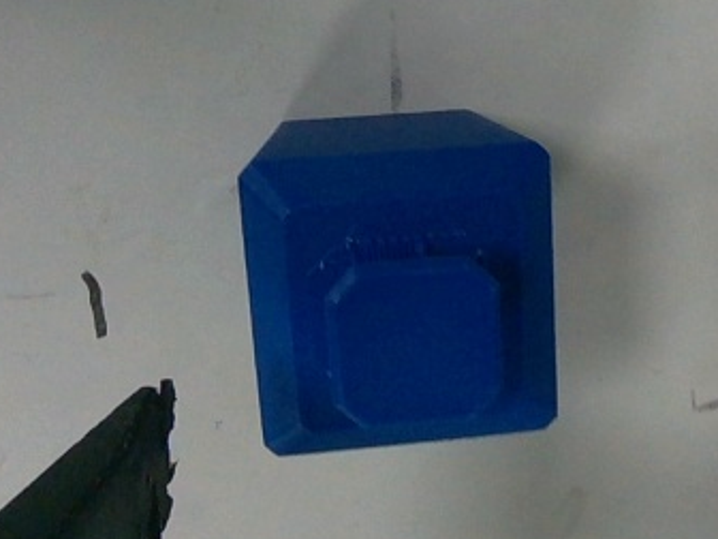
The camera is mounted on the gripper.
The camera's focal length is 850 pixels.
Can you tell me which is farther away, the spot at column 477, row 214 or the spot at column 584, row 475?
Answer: The spot at column 584, row 475.
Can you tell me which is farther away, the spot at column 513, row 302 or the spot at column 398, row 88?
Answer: The spot at column 398, row 88.
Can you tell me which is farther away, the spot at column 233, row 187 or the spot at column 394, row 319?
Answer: The spot at column 233, row 187.
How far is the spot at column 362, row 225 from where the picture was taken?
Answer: 12.0 cm.
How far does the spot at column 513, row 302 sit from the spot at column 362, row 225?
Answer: 2.5 cm.
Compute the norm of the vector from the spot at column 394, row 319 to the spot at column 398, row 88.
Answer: 9.1 cm.
